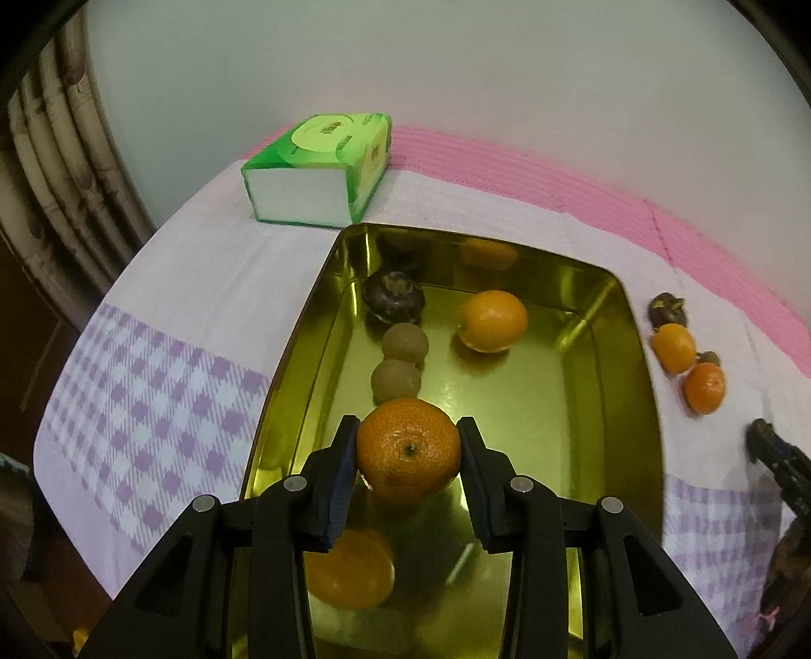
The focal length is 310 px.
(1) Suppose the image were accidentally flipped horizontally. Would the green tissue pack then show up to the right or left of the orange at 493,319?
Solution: right
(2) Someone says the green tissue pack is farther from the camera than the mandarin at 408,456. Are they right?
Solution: yes
